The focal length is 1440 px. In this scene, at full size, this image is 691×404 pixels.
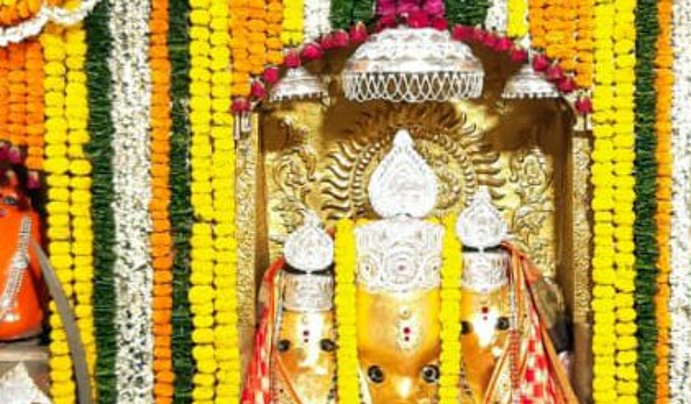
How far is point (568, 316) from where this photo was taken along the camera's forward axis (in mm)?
6208

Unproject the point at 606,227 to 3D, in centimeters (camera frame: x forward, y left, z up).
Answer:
(572, -104, -10)

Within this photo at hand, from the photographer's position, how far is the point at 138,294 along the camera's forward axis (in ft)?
19.2

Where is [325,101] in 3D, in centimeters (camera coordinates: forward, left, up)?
(646, 8, 45)

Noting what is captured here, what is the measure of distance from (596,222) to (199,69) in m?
1.69

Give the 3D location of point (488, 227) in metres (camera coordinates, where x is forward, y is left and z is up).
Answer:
(5.90, -0.59, -0.10)

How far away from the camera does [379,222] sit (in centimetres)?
587

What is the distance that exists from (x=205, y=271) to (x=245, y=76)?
2.61 feet

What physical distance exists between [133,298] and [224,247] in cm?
42

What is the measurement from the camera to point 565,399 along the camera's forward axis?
5777mm

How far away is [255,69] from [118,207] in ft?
2.55

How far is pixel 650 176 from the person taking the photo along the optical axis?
5.74 meters

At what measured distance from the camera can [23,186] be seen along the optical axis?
6.48 metres

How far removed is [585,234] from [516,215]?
646 millimetres

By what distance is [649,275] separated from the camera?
226 inches

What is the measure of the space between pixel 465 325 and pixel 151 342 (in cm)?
128

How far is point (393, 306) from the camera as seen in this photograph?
5.78 m

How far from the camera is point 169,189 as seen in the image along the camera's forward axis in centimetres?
585
